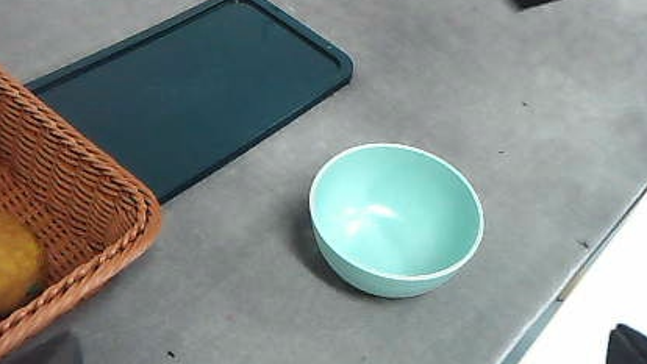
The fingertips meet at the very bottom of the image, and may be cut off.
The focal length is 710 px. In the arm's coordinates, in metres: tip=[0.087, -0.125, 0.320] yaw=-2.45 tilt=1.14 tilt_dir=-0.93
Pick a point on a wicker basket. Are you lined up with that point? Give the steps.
Wicker basket: at (71, 167)
Going straight down, the gripper lands: below the picture
Offset right in the picture ≈ -0.161 m
Offset up in the picture ≈ 0.271 m
Picture right, in the arm's axes = (cos(yaw), sin(yaw)) = (cos(-2.45), sin(-2.45)) = (-0.770, -0.638)
Picture up, in the arm's axes = (-sin(yaw), cos(yaw)) = (0.638, -0.770)
Move = offset right × picture right + offset up × picture up = -0.161 × (-0.770, -0.638) + 0.271 × (0.638, -0.770) = (0.297, -0.106) m
Goal = tip + move = (0.087, -0.125) + (0.297, -0.106) = (0.384, -0.231) m
Length of the move = √(0.297² + (-0.106)²) = 0.315 m
Lined up (within 0.02 m)? 0.315 ≥ 0.02, so no
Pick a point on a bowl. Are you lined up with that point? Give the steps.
Bowl: at (394, 216)
Going straight down, the gripper lands: below the picture
Offset right in the picture ≈ 0.062 m
Offset up in the picture ≈ 0.289 m
Picture right, in the arm's axes = (cos(yaw), sin(yaw)) = (cos(-2.45), sin(-2.45)) = (-0.770, -0.638)
Picture up, in the arm's axes = (-sin(yaw), cos(yaw)) = (0.638, -0.770)
Move = offset right × picture right + offset up × picture up = 0.062 × (-0.770, -0.638) + 0.289 × (0.638, -0.770) = (0.137, -0.262) m
Goal = tip + move = (0.087, -0.125) + (0.137, -0.262) = (0.224, -0.387) m
Length of the move = √(0.137² + (-0.262)²) = 0.296 m
Lined up (within 0.02 m)? 0.296 ≥ 0.02, so no
